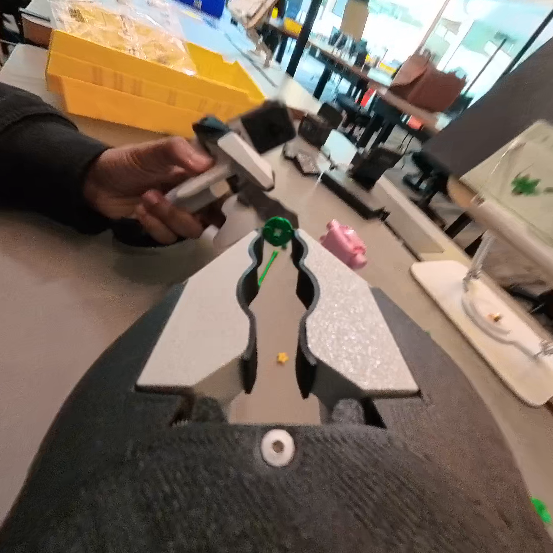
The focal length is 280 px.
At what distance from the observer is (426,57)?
1.781 metres

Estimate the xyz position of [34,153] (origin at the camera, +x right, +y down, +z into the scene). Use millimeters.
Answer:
(-197, -101, 220)

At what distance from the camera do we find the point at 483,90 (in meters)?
3.775

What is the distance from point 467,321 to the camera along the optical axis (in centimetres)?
39.9

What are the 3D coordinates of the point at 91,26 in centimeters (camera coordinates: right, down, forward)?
(-28.1, -38.0, 39.4)

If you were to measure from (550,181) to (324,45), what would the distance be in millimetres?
3063

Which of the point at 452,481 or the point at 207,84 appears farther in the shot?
the point at 207,84

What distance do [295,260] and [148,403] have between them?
80 mm

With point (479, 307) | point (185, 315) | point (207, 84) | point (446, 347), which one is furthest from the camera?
point (479, 307)

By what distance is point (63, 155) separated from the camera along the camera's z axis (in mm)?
222

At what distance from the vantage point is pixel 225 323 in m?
0.081

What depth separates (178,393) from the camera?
0.215 feet

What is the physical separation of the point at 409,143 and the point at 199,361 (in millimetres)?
4158

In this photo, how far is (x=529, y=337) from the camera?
16.90 inches

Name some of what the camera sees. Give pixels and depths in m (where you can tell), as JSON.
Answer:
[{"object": "pink lego build", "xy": [344, 244], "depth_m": 0.333}, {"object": "instruction booklet", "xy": [549, 183], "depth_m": 0.305}, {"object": "thin green rod", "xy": [263, 276]}]

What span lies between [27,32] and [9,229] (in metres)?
0.517

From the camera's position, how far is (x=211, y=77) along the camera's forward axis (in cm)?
55.4

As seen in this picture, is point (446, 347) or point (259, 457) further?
point (446, 347)
